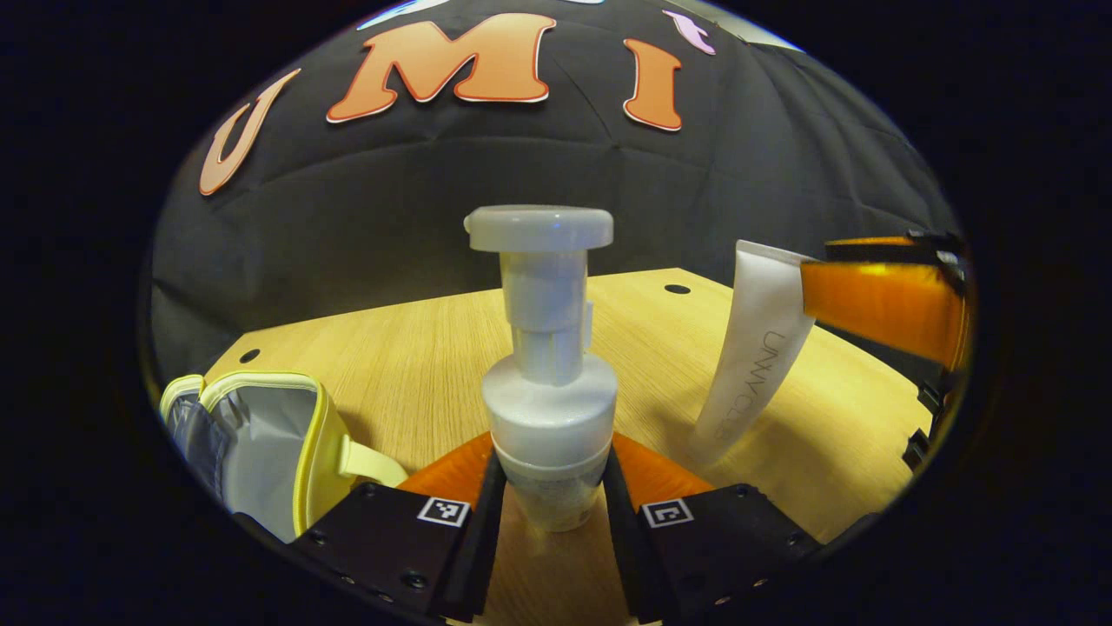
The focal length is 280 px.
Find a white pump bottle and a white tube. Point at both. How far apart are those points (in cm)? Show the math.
White pump bottle: pixel (550, 385), depth ≈ 8.8 cm
White tube: pixel (770, 324), depth ≈ 11.2 cm
Difference across the image ≈ 11.5 cm
Depth difference = 11.2 - 8.8 = 2.4 cm
Distance = √(difference across the image² + depth difference²) = √(11.5² + 2.4²) = 11.7 cm
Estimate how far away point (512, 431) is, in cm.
8.2
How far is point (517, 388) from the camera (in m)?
0.09
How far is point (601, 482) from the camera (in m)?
0.11
